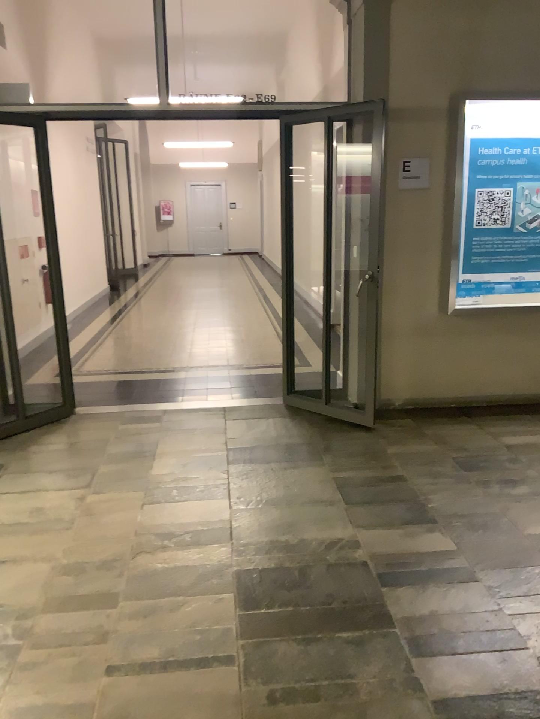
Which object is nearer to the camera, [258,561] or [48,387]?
[258,561]

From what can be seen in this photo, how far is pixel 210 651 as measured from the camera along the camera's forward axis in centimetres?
208

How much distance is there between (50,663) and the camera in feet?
6.70

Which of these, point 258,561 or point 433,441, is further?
point 433,441

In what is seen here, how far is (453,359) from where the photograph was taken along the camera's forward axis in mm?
4527

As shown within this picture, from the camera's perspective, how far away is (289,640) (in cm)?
213

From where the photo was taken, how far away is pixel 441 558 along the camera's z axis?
8.57 ft

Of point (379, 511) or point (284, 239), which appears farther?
point (284, 239)

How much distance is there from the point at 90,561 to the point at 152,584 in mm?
342

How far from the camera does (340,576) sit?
250 centimetres

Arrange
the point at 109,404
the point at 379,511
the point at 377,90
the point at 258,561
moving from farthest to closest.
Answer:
the point at 109,404, the point at 377,90, the point at 379,511, the point at 258,561

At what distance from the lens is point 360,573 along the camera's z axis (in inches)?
99.1

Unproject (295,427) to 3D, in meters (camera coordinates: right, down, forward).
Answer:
(0.18, 0.52, 4.17)

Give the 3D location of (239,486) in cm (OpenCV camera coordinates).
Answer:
(-16, 74, 331)

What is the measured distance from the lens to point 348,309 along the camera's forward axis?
3982 mm

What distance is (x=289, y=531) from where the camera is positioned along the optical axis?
2.86m

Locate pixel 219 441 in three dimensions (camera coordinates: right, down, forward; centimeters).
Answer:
(-32, 59, 394)

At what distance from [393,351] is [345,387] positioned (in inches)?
19.6

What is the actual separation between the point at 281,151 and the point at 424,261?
126 cm

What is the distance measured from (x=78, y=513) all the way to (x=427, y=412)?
2659 millimetres

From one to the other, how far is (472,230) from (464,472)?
1.78 meters

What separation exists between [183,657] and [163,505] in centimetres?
110

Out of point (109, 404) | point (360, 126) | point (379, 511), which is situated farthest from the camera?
point (109, 404)
